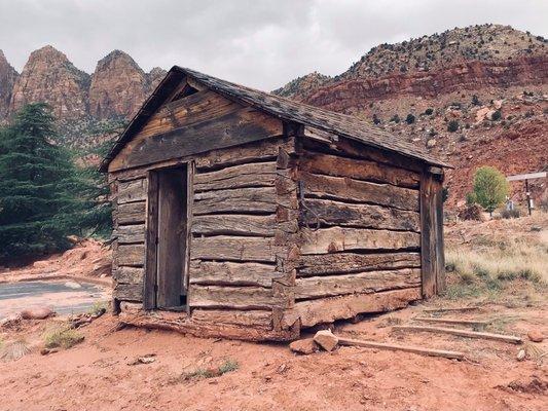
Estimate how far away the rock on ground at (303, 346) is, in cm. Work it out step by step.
Opposite edges: (290, 350), (316, 344)
True size ~ 30.0 cm
Size in pixels = sqrt((316 - 290)**2 + (350 - 344)**2) = 27 px
Focal length ~ 460 px
Depth = focal length * true size / size in pixels = 460 * 30.0 / 27 = 511.1 cm
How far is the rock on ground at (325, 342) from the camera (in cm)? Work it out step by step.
Opposite edges: (317, 331), (335, 348)
True size ~ 27.2 cm
Size in pixels = sqrt((335 - 317)**2 + (348 - 331)**2) = 25 px
Depth = focal length * true size / size in pixels = 460 * 27.2 / 25 = 500.5 cm
